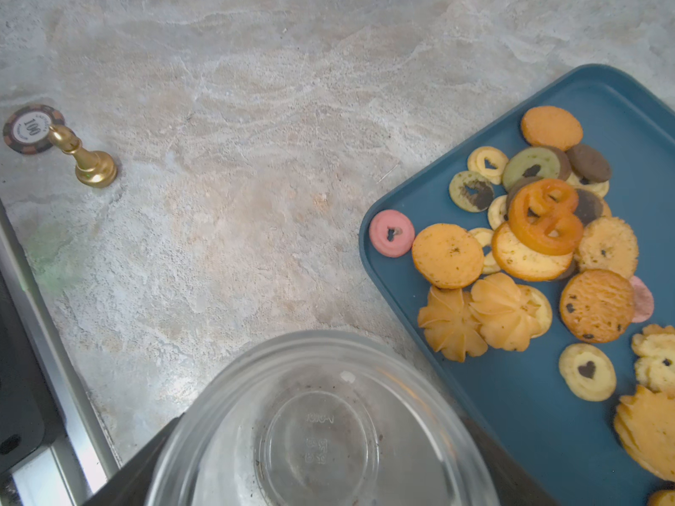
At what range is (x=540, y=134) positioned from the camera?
0.233 m

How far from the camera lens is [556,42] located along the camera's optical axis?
28.5 centimetres

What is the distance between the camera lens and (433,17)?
285 millimetres

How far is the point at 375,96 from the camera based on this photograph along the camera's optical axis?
24.7 centimetres

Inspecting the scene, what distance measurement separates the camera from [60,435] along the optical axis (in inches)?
5.66

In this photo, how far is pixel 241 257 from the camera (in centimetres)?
19.0

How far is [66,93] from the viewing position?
8.72 inches

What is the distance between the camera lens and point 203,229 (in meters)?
0.194

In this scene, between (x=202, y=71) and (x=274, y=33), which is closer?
(x=202, y=71)

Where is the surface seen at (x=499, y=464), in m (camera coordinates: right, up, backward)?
(0.040, -0.050, -0.071)

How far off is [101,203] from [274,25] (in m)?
0.207

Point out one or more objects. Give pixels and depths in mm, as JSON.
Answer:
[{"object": "poker chip", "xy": [33, 129], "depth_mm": 205}, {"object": "gold chess pawn", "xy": [84, 161], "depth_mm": 184}]

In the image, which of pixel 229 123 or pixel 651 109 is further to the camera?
pixel 651 109

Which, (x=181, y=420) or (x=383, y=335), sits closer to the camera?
(x=181, y=420)

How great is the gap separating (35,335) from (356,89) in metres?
0.280

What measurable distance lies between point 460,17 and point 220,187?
0.272m

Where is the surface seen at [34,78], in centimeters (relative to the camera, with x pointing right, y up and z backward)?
(-24.9, 13.4, -22.4)

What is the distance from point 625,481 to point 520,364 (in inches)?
2.88
